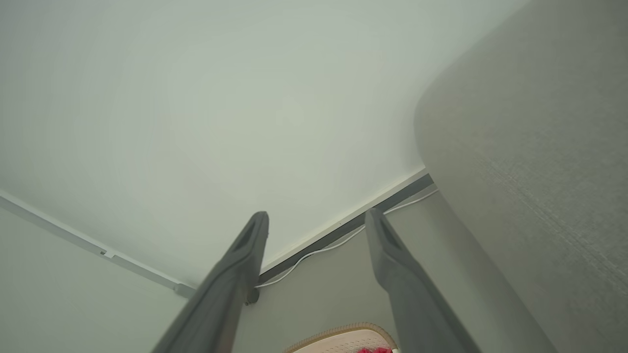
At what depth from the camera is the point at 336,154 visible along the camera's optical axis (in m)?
0.644

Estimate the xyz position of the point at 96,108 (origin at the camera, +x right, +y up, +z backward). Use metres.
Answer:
(-0.481, 0.193, -0.522)

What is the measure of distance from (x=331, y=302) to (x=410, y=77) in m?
0.614

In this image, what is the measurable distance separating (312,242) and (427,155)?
514 mm

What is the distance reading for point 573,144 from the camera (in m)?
0.184

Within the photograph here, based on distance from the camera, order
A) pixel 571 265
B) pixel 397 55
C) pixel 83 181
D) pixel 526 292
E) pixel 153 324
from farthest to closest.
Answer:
pixel 153 324
pixel 83 181
pixel 397 55
pixel 526 292
pixel 571 265

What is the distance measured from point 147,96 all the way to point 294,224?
51.1 cm

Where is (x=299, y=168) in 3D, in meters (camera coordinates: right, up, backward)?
(-0.039, 0.072, -0.663)

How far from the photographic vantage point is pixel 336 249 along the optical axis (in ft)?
2.664

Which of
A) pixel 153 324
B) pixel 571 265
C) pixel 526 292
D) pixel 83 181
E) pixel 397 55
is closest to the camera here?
pixel 571 265

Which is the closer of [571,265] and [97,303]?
[571,265]

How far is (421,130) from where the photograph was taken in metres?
0.407

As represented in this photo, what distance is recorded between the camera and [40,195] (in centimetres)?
64.4

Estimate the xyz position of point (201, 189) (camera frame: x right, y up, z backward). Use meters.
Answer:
(-0.314, 0.017, -0.681)

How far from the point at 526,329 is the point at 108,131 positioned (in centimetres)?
93.5

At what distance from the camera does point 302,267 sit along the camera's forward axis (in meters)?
0.867

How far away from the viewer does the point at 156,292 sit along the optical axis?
0.834 m

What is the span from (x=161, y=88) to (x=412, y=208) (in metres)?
0.699

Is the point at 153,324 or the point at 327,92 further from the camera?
the point at 153,324

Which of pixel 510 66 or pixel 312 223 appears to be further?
pixel 312 223

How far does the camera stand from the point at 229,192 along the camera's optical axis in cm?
69.5

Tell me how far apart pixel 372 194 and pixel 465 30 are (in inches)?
17.54

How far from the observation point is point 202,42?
46.6 centimetres
